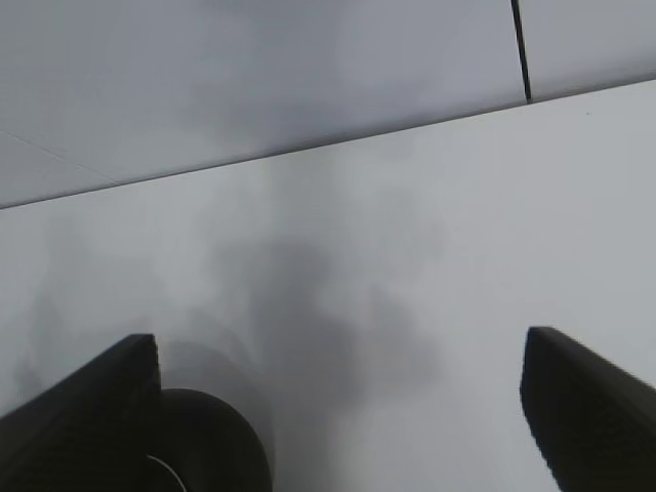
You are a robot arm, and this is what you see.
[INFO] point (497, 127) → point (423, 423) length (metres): 0.24
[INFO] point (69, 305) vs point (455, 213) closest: point (455, 213)
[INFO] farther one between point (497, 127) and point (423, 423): point (497, 127)
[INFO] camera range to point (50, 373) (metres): 0.48
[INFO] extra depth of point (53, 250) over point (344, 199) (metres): 0.09
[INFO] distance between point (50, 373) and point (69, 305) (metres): 0.06
